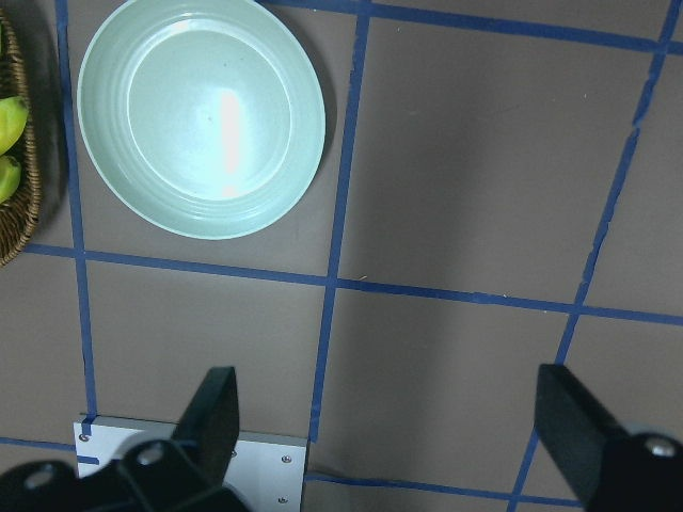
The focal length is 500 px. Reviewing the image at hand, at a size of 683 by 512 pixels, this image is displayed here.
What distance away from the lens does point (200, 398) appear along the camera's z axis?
122 mm

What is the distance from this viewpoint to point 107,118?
406 mm

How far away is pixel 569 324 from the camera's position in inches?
19.12

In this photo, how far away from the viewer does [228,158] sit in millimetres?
425

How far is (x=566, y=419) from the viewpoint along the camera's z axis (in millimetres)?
124

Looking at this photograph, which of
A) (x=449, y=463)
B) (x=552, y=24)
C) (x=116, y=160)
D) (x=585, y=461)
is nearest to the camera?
(x=585, y=461)

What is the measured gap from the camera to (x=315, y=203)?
44.4cm

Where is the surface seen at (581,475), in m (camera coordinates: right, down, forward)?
(0.054, 0.052, 0.116)

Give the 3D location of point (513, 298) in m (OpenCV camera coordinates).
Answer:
(0.156, 0.042, 0.476)

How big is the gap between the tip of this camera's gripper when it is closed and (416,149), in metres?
0.299

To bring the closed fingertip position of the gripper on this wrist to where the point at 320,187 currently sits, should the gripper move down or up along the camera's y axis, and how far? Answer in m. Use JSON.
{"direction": "up", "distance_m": 0.098}

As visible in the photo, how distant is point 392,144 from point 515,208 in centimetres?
12.5

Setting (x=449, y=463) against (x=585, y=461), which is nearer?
(x=585, y=461)

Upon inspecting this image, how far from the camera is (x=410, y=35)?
393 mm

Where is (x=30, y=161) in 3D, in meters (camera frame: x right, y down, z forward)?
(-0.256, -0.074, 0.398)

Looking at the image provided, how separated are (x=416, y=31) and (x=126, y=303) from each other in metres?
0.362

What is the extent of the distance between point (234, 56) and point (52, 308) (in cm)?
30.5

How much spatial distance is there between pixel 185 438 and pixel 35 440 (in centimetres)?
56.7

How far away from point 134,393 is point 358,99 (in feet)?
1.235

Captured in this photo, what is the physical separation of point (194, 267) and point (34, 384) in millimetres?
230

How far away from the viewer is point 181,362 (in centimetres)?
50.8

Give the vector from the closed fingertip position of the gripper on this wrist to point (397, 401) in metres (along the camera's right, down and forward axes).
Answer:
(0.038, 0.116, 0.363)

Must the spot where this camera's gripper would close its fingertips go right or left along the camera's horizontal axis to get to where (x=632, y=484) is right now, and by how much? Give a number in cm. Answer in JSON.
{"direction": "right", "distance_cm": 3.8}

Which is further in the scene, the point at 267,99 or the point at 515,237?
the point at 515,237

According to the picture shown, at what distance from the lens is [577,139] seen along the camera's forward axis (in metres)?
0.420

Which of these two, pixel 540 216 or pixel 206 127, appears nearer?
pixel 206 127

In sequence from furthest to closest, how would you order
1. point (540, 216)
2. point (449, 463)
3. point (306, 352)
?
point (449, 463) > point (306, 352) > point (540, 216)
